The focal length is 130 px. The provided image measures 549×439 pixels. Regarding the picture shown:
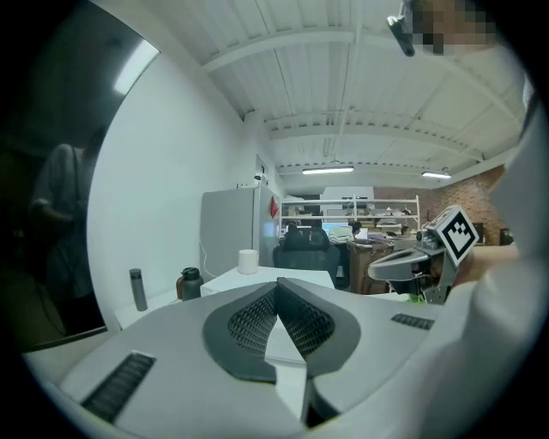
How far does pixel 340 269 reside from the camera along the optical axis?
62.85 inches

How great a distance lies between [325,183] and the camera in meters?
3.78

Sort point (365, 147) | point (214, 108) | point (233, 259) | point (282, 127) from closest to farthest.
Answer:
point (233, 259), point (214, 108), point (282, 127), point (365, 147)

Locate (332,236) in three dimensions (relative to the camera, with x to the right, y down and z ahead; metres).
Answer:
(0.698, 0.245, 1.514)

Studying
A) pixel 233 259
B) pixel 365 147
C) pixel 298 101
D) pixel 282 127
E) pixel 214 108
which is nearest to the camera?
pixel 233 259

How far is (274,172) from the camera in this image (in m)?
2.41

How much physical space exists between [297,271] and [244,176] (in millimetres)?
1330

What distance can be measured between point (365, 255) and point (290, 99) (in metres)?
2.09

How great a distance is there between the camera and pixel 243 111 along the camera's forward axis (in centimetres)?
164.1

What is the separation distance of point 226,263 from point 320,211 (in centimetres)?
461.6

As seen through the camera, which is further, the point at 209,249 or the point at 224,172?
the point at 224,172

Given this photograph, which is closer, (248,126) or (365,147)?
(248,126)

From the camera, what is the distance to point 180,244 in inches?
32.26

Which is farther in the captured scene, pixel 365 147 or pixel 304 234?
pixel 365 147

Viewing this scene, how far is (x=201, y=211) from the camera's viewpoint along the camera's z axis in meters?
1.02

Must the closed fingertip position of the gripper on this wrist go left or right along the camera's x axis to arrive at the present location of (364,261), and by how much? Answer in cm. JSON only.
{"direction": "right", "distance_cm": 75.1}

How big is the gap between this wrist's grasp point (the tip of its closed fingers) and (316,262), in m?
0.91

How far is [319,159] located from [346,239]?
247.1 cm

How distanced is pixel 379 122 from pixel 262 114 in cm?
195.6

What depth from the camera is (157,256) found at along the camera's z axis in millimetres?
634

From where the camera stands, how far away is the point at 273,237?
44.13 inches

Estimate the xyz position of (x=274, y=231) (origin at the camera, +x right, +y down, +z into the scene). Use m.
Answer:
(-0.008, 0.134, 1.170)

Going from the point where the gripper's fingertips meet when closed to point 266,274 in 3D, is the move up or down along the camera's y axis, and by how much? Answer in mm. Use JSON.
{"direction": "down", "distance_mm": 202}

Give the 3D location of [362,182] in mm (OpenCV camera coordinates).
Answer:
(2661, -1055, 3485)

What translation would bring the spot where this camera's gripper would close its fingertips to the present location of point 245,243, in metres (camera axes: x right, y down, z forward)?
(-0.216, 0.131, 0.761)

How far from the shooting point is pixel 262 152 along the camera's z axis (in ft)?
6.06

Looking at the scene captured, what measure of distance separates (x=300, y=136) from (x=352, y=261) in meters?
2.03
